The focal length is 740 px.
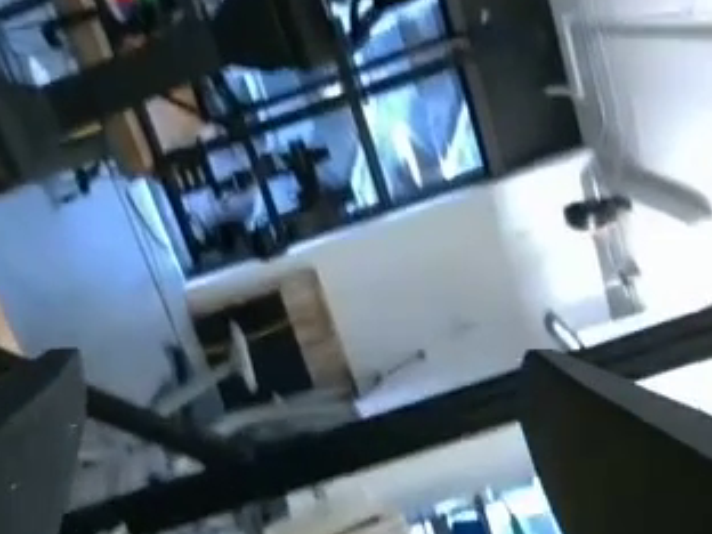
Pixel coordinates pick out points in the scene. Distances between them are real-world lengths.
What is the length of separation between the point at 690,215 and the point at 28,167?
3.754 m

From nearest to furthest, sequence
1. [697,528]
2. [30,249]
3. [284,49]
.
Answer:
1. [697,528]
2. [284,49]
3. [30,249]

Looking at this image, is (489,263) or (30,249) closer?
(30,249)

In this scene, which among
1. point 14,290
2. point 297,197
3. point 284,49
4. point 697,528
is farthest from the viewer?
point 14,290

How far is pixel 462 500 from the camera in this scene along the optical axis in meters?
4.165

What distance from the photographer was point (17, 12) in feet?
8.418

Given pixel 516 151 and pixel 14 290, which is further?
pixel 516 151

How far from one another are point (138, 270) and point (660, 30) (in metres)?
2.952

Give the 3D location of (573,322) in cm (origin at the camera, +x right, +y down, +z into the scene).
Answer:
(126.9, 33.1, 463.2)

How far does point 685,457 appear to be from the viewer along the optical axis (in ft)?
0.260

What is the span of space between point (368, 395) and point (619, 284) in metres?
1.606

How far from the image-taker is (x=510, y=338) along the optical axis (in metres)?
4.653

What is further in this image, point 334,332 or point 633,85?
point 334,332

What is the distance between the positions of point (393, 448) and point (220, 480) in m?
0.152

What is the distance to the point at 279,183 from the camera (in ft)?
7.806

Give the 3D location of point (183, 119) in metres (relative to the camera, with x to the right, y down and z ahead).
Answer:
(-0.489, -0.416, 2.039)

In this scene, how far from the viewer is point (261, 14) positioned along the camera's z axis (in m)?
0.560

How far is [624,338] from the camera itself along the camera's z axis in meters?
0.659

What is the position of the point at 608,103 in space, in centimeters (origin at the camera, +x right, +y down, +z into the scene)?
(132.6, -87.6, 417.1)

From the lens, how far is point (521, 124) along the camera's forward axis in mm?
4348

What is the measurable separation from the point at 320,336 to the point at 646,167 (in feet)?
6.644

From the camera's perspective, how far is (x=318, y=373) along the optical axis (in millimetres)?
4608

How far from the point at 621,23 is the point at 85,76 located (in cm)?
377.1
